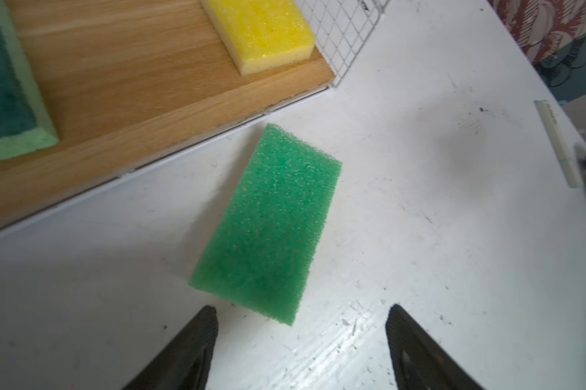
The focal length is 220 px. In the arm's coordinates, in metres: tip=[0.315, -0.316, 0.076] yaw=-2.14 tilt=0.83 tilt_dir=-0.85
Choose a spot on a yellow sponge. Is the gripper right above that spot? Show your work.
Yellow sponge: pixel (263, 29)
Where the gripper would land: (275, 301)
Offset right in the picture ≈ -0.018 m
Offset up in the picture ≈ 0.183 m
Picture right, in the arm's axes = (cos(yaw), sin(yaw)) = (cos(-2.14), sin(-2.14)) = (-0.539, -0.842)
Picture up, in the arm's axes = (-sin(yaw), cos(yaw)) = (0.842, -0.539)
Move = offset right × picture right + offset up × picture up = -0.018 × (-0.539, -0.842) + 0.183 × (0.842, -0.539) = (0.164, -0.083) m
New position = tip + move = (0.315, -0.316) + (0.164, -0.083) = (0.479, -0.399) m
Length of the move = √(0.164² + (-0.083)²) = 0.184 m
Lined up (within 0.02 m)? 0.184 ≥ 0.02, so no
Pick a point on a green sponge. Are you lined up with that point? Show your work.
Green sponge: pixel (254, 263)
Where the gripper would land: (275, 301)
Offset right in the picture ≈ -0.013 m
Offset up in the picture ≈ 0.021 m
Picture right, in the arm's axes = (cos(yaw), sin(yaw)) = (cos(-2.14), sin(-2.14)) = (-0.539, -0.842)
Picture up, in the arm's axes = (-sin(yaw), cos(yaw)) = (0.842, -0.539)
Move = offset right × picture right + offset up × picture up = -0.013 × (-0.539, -0.842) + 0.021 × (0.842, -0.539) = (0.025, 0.000) m
New position = tip + move = (0.315, -0.316) + (0.025, 0.000) = (0.340, -0.316) m
Length of the move = √(0.025² + 0.000²) = 0.025 m
Lined up (within 0.02 m)? 0.025 ≥ 0.02, so no
